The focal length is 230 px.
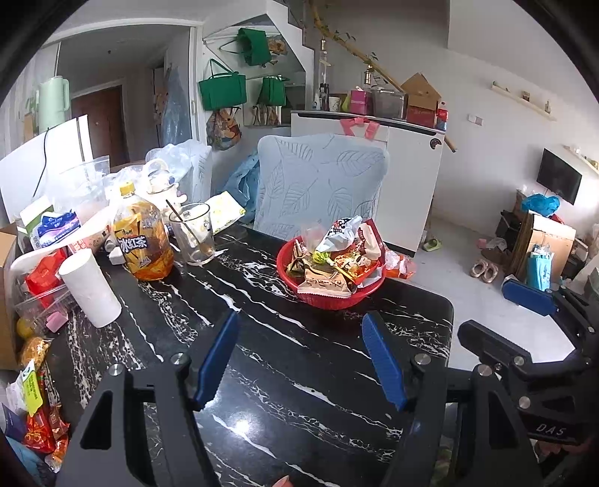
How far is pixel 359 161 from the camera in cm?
62.7

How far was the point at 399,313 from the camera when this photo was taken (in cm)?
35.1

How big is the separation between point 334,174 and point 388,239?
1.265 metres

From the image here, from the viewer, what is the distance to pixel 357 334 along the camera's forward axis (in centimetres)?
32.2

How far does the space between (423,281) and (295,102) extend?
2536 mm

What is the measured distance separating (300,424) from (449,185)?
2.753 m

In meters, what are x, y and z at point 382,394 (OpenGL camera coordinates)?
(0.107, -0.179, -0.239)

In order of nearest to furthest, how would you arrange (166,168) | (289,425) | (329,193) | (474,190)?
(289,425)
(166,168)
(329,193)
(474,190)

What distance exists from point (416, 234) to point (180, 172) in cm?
162.2

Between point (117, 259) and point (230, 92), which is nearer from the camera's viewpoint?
point (117, 259)

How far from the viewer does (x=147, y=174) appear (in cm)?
47.6

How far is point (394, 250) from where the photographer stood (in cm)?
178.1

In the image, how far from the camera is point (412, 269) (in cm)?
154.5

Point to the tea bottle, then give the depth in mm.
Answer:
(140, 239), 342 mm

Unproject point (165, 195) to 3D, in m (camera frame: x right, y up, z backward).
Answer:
(-0.342, 0.150, -0.508)

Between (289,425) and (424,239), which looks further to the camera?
(424,239)

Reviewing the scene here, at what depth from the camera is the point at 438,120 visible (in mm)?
1143

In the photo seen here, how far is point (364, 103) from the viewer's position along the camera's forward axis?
126.3cm
